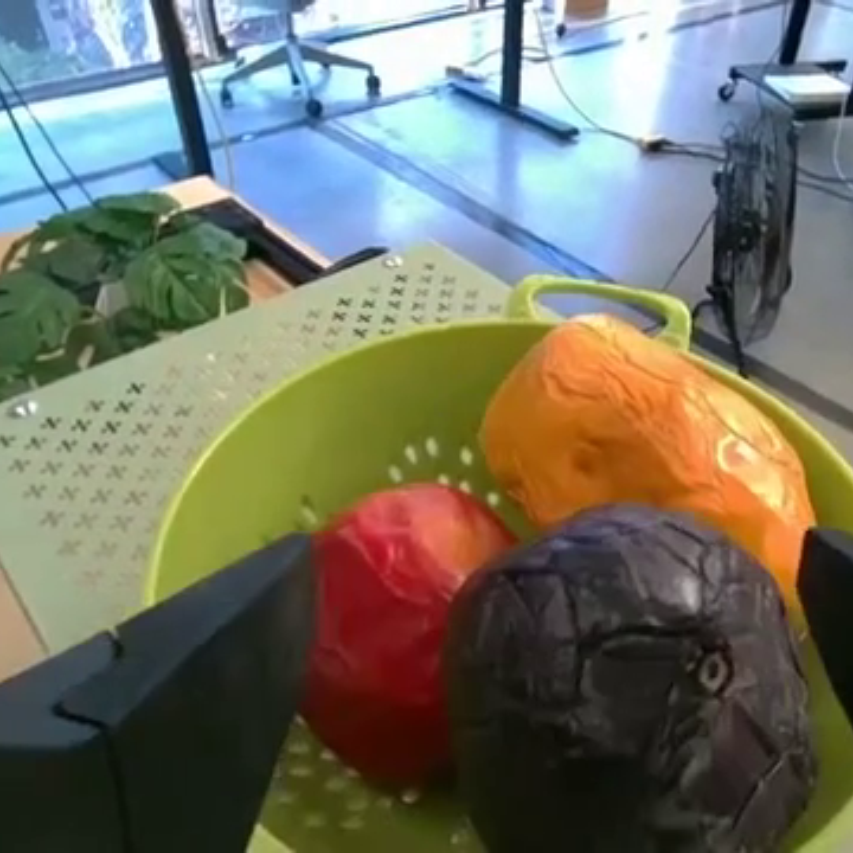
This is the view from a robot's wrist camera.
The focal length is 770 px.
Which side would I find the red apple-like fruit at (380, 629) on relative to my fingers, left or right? Left, that's it.
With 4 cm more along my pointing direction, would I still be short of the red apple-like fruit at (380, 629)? No.
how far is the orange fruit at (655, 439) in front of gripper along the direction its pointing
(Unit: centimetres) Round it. The orange fruit at (655, 439): 5 cm.
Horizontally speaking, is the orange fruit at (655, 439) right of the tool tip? Yes.
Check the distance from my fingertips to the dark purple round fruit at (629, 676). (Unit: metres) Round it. It's 0.02 m.
